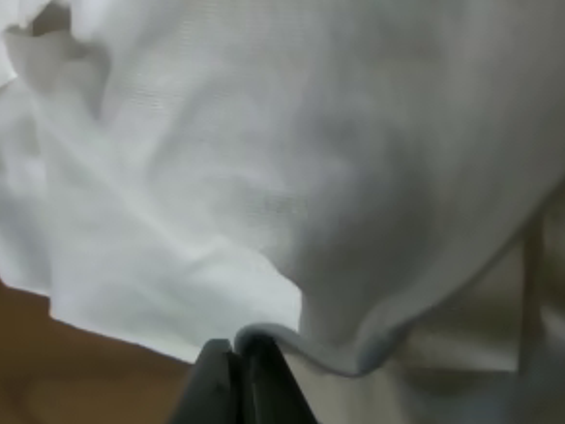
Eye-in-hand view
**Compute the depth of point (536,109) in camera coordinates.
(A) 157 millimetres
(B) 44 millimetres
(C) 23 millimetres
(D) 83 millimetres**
D

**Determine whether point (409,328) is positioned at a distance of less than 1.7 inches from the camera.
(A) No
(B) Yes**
A

